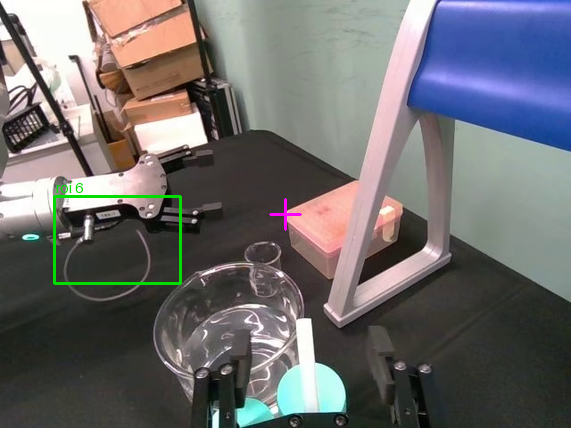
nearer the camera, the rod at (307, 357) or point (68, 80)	The rod at (307, 357)
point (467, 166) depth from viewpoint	0.69 m
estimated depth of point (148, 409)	0.30 m
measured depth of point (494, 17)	0.19 m
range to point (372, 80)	0.83 m
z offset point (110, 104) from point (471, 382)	1.94 m
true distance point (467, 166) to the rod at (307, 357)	0.65 m
